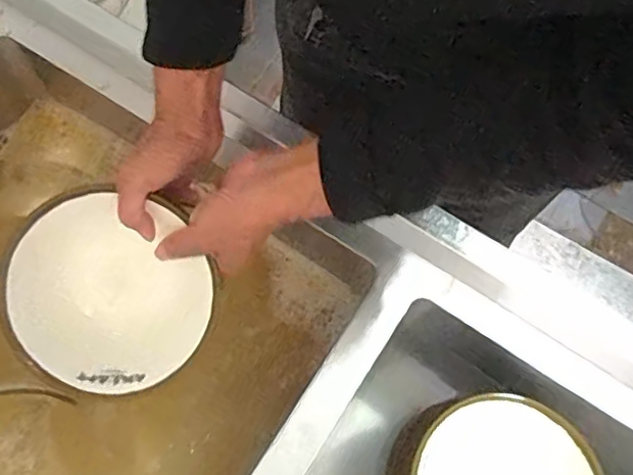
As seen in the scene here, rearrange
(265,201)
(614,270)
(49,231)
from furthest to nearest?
(614,270), (49,231), (265,201)

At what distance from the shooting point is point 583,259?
143.8cm

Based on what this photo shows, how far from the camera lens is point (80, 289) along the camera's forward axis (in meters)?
0.519

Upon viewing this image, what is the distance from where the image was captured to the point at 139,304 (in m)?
0.534

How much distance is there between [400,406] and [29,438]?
1.436 ft

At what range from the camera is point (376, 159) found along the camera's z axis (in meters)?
0.444

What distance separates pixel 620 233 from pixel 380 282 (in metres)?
1.073

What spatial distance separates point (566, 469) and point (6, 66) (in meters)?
0.807

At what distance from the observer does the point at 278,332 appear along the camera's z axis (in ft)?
2.326

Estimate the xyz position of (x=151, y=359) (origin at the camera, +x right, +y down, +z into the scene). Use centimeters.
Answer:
(-14.5, 10.7, 52.9)

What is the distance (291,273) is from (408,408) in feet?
0.755

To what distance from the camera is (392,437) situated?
79.3cm

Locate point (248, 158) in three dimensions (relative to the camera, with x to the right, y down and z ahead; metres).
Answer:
(-0.055, -0.063, 0.487)

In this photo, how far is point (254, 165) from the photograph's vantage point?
1.564ft

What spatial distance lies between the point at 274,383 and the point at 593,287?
982 mm

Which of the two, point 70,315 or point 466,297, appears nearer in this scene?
point 70,315

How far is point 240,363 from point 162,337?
17.9 centimetres

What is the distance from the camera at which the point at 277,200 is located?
1.501 feet

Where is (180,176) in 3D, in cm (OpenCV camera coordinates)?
(-11.4, -5.1, 50.1)

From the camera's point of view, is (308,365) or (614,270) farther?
(614,270)

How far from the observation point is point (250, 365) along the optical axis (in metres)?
0.697

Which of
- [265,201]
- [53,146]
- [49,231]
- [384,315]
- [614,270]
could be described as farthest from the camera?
[614,270]
